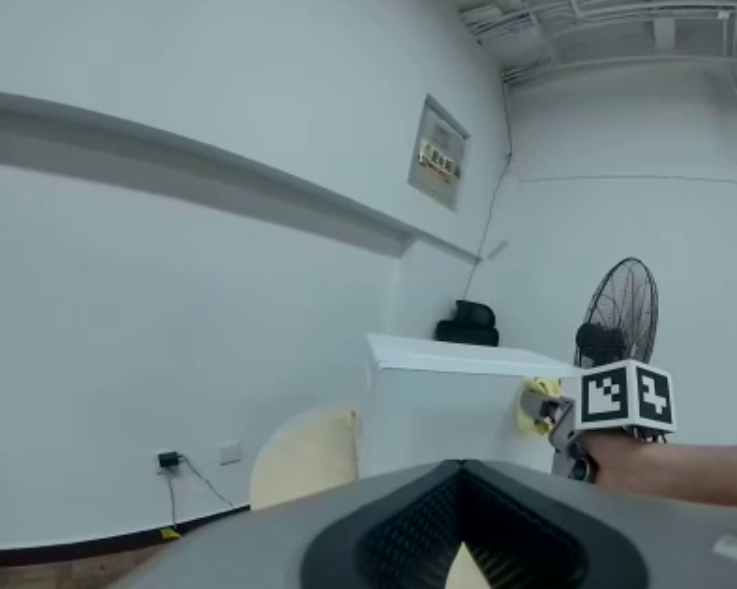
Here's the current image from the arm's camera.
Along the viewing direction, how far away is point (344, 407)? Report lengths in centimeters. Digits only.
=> 83.4
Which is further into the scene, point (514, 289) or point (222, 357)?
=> point (514, 289)
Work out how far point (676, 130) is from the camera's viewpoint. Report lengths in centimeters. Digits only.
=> 96.8
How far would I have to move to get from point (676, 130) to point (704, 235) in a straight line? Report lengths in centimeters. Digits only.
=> 73.7
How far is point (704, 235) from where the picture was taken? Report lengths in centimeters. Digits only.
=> 84.8
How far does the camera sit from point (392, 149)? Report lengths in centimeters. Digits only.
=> 130.1
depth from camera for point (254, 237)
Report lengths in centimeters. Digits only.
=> 113.9
